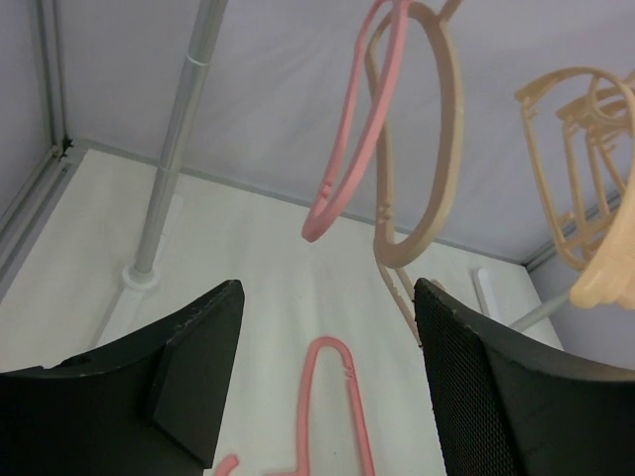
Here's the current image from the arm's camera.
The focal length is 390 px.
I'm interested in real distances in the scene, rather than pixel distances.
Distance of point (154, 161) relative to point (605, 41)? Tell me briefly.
Roughly 84.8 centimeters in a straight line.

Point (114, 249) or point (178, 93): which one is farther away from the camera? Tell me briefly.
Point (114, 249) sits farther back.

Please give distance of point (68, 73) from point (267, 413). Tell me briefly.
It comes to 64.5 centimeters.

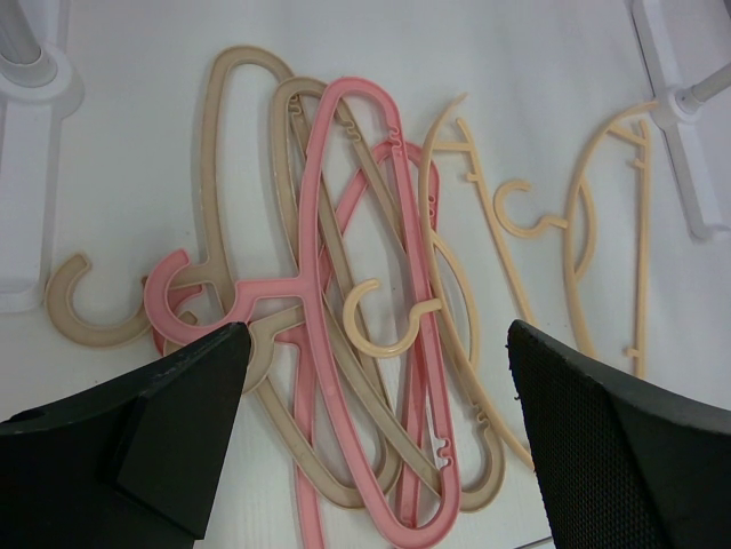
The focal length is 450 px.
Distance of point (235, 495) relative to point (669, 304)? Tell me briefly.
Roughly 50.1 centimeters in a straight line.

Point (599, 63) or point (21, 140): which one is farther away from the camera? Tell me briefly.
Point (599, 63) sits farther back.

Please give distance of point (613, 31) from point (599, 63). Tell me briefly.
It comes to 7.3 centimeters.

